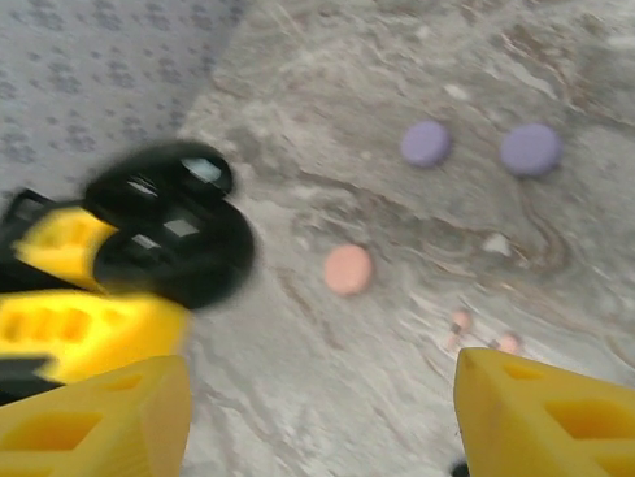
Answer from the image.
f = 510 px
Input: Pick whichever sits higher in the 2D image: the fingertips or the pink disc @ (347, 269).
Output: the pink disc @ (347, 269)
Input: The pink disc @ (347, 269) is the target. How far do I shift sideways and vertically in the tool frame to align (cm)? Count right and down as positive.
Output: +2.9, +20.0
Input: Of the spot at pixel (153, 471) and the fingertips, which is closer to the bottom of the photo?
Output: the spot at pixel (153, 471)
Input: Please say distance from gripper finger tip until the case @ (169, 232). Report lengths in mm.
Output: 67
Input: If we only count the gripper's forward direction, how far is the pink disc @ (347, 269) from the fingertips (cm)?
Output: 32.2
